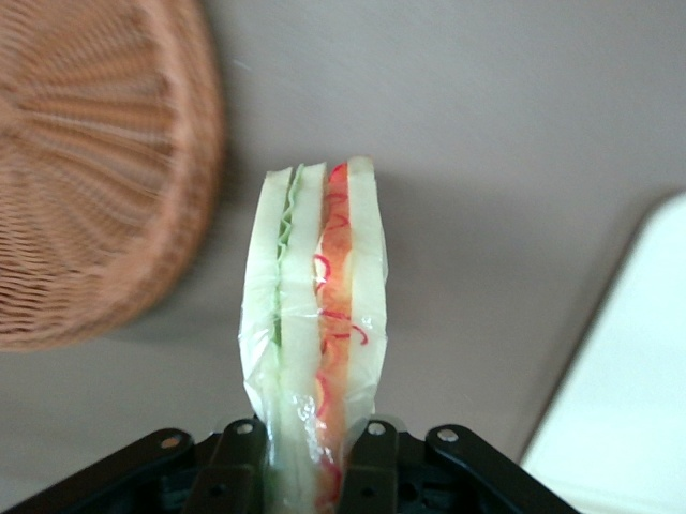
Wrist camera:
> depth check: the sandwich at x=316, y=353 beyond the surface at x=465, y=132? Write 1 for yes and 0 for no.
0
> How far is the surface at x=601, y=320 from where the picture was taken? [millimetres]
287mm
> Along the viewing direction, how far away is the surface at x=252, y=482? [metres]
0.093m
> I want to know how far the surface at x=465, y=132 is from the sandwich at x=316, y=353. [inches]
7.2in
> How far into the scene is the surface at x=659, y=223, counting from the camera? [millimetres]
258mm
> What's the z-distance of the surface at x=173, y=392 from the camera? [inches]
13.1in
